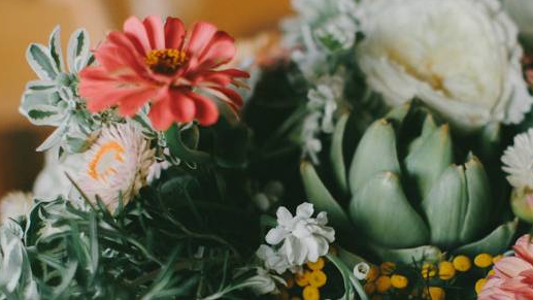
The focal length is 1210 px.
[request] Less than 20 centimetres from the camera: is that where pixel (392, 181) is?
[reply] No.
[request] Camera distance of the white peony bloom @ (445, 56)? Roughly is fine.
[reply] That's 60 centimetres.
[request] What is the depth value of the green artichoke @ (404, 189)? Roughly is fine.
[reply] About 55 centimetres from the camera.
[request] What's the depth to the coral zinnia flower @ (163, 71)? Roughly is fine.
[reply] Close to 51 centimetres.
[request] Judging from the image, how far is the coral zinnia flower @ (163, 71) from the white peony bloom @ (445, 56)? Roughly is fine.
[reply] About 16 centimetres.
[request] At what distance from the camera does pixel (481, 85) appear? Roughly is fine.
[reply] Looks like 59 centimetres.
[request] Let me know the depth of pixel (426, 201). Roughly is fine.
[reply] It's 55 centimetres away.
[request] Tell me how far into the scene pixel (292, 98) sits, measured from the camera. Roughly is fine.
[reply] Roughly 61 centimetres from the viewpoint.
